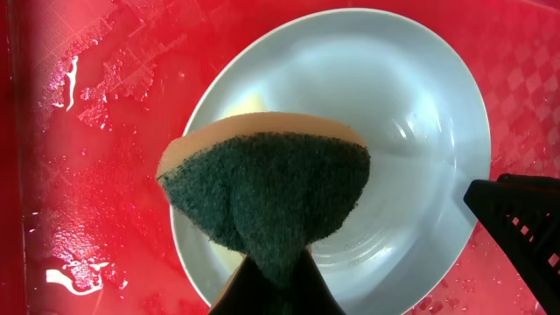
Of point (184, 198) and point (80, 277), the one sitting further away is point (80, 277).
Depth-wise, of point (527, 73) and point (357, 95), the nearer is point (357, 95).
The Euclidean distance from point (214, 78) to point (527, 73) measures 20.8 centimetres.
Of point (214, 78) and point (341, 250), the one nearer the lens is point (214, 78).
